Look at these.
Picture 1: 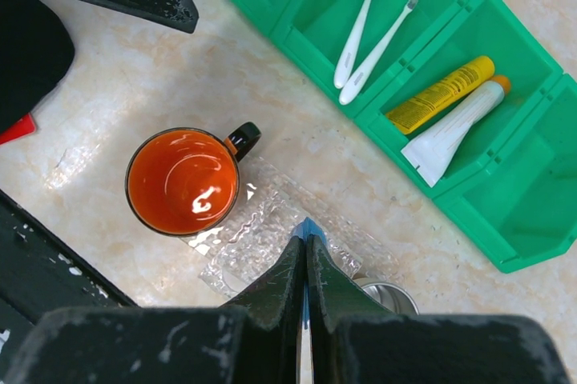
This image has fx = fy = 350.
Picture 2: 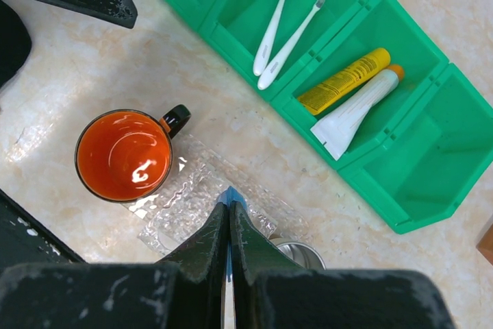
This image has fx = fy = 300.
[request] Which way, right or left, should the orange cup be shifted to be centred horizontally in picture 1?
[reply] right
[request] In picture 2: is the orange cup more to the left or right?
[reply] left
